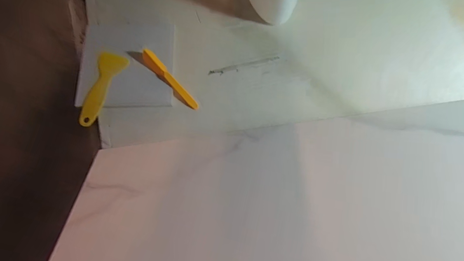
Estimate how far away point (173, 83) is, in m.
0.443
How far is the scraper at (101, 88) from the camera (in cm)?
44.9
